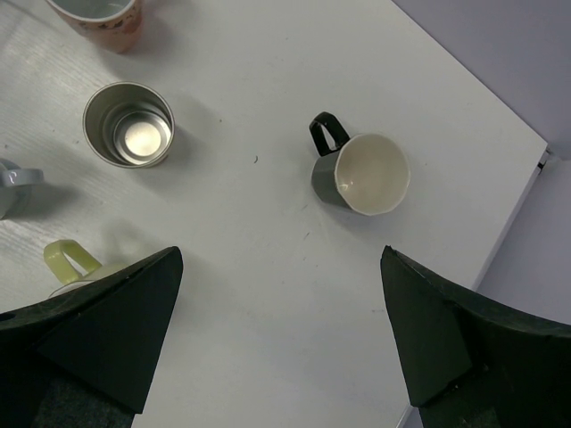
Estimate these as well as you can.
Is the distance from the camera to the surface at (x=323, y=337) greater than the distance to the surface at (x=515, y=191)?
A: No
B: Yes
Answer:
A
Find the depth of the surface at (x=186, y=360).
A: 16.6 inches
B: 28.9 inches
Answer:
A
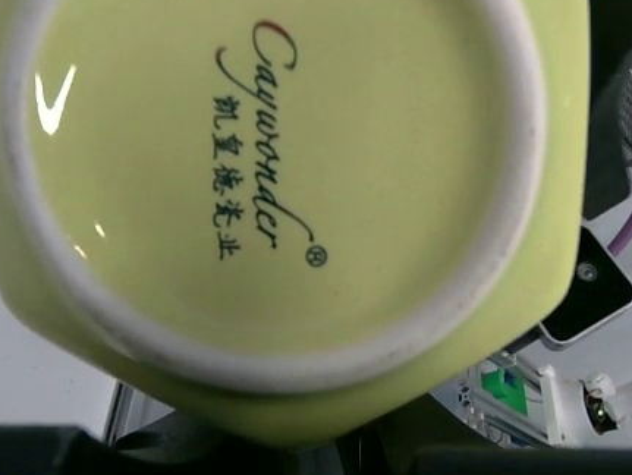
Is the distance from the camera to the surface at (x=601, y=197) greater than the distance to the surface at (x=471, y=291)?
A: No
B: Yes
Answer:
B
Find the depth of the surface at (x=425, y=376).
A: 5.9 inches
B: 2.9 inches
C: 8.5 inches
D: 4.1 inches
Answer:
B
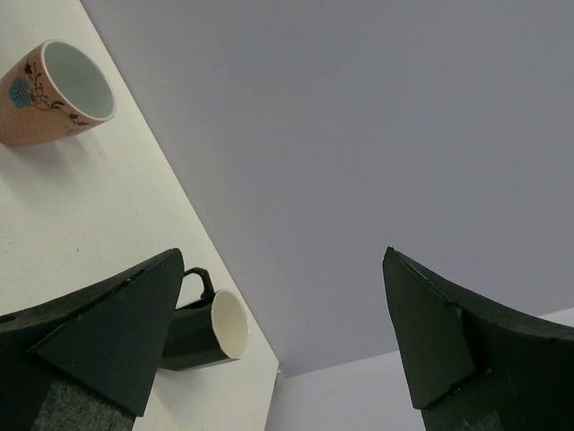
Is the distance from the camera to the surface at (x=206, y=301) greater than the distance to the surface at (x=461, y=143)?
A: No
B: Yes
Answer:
A
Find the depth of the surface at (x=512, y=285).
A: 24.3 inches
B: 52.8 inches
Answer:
A
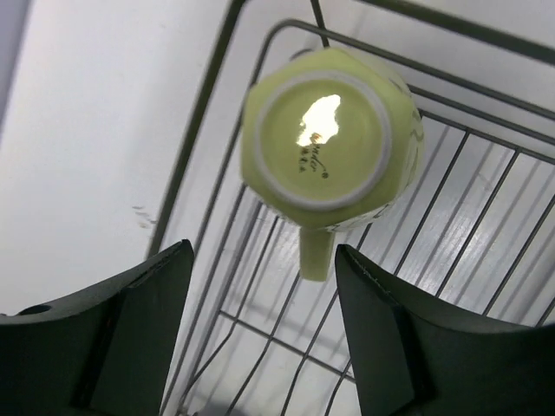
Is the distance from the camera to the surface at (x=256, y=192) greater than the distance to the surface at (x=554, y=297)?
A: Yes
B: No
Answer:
B
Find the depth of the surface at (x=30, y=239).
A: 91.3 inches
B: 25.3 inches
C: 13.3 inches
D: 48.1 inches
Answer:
C
